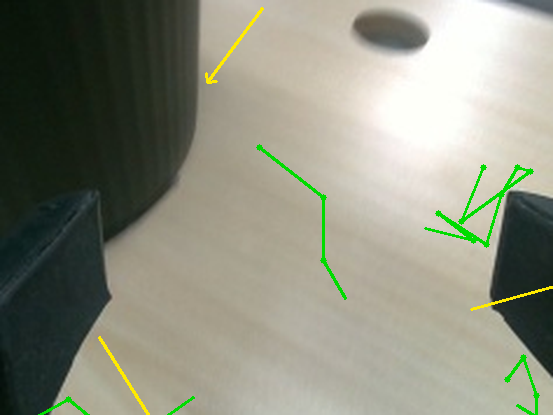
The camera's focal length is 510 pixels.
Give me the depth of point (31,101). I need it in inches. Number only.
5.6

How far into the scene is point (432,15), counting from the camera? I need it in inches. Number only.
13.6

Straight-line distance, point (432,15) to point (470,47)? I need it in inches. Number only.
1.6

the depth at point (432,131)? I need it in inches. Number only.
10.6

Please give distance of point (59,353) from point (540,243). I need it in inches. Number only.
3.0

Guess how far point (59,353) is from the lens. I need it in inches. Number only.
3.1

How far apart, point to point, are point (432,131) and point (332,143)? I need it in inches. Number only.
2.2

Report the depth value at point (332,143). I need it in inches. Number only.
10.2

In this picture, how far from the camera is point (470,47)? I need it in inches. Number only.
12.8

